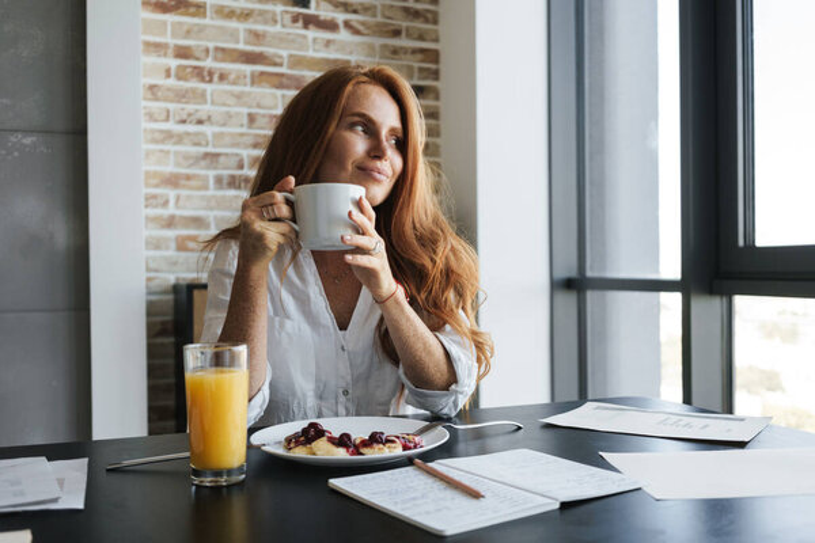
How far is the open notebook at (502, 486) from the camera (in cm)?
83.6
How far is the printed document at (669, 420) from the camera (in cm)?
120.9
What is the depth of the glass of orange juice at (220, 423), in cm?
89.5
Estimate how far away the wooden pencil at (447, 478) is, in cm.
85.2
